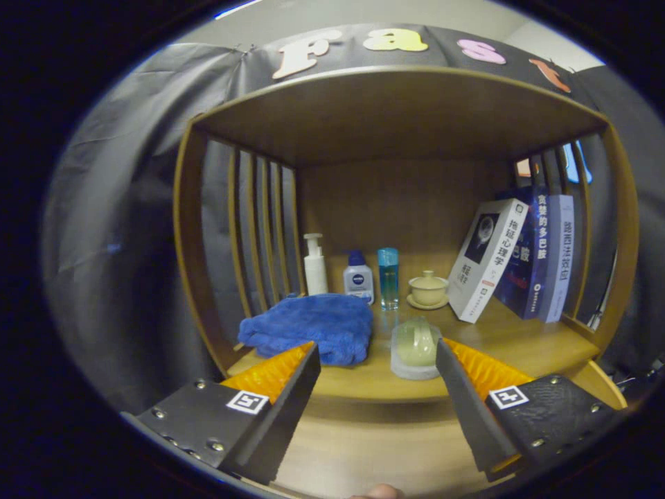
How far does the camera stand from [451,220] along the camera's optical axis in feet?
1.526

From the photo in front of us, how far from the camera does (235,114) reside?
0.214 meters

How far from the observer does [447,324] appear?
33.5 cm

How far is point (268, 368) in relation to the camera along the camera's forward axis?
0.104m

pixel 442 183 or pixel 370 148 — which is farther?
pixel 442 183

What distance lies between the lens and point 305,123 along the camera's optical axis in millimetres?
277

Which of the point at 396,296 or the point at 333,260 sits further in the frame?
the point at 333,260

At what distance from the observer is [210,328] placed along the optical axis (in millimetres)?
241

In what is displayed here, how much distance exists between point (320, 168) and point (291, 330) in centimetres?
43.0

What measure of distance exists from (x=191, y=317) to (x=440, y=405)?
2.304 ft

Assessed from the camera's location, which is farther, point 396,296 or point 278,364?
point 396,296

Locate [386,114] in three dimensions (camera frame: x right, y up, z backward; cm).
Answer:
(6.0, 21.0, -24.7)

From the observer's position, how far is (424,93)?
0.180 meters

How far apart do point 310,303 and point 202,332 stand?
0.186m

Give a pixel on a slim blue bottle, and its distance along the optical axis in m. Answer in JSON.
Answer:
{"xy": [388, 277], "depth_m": 0.429}

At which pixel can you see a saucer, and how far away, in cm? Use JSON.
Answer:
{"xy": [429, 305], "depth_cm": 39.9}

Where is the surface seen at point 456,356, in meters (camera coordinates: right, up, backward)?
(0.067, -0.071, -0.101)

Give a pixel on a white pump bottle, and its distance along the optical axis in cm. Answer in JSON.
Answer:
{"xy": [314, 264], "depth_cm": 47.6}

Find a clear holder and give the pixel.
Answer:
(414,348)

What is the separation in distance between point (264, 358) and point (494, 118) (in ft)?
1.691

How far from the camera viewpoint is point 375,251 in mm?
516

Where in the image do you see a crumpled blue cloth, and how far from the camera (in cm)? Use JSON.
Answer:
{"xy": [311, 326], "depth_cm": 28.1}

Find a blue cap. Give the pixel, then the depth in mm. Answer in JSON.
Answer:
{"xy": [355, 258], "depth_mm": 458}
